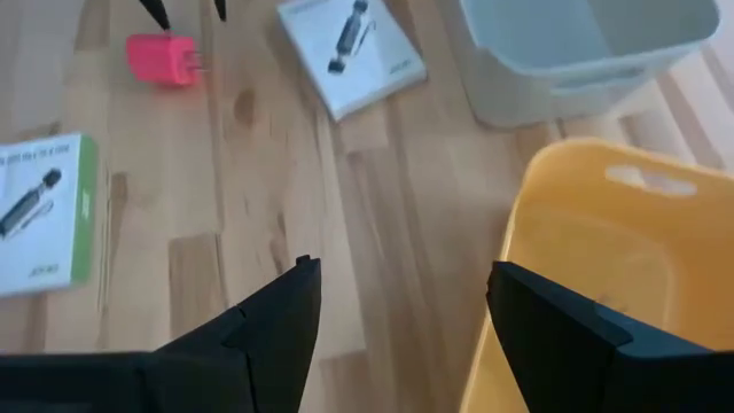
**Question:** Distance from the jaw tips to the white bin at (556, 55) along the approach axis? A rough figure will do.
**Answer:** Roughly 9in ahead of the tips.

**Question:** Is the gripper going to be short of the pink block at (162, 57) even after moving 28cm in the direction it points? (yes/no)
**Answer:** No

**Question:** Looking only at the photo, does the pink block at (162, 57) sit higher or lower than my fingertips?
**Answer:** The pink block at (162, 57) is higher in the photo.

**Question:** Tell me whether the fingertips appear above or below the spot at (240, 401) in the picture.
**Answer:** In the picture, the fingertips are above the spot at (240, 401).

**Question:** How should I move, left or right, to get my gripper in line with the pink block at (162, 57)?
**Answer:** For the pink block at (162, 57), it's left.

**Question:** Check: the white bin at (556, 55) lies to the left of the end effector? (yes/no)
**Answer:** No

